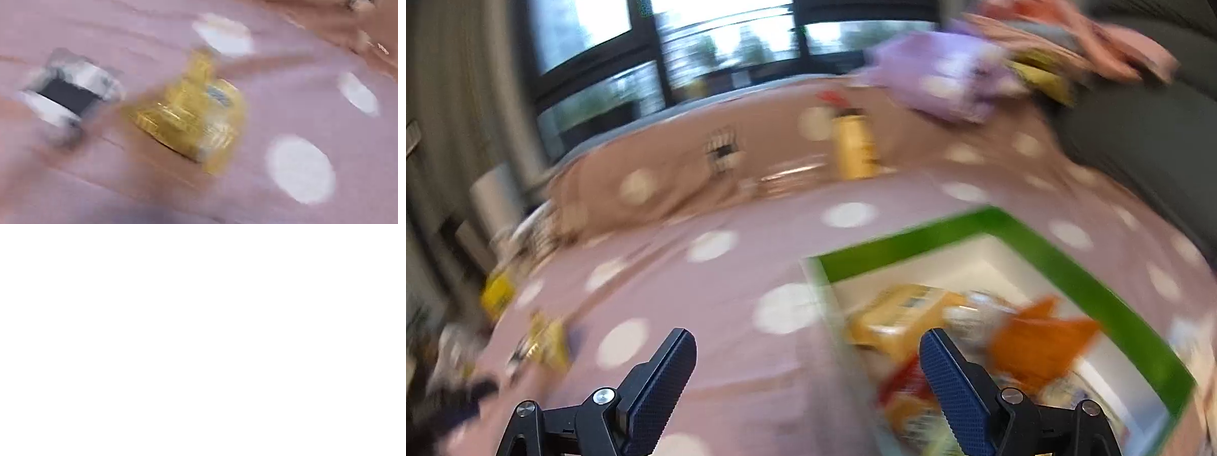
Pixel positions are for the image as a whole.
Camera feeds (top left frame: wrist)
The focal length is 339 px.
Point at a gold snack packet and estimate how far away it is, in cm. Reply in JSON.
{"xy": [191, 119], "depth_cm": 20.9}
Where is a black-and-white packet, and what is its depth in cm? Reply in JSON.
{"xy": [67, 97], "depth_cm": 22.7}
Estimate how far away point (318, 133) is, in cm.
31.5
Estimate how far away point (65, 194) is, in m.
0.184
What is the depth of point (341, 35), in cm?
53.1
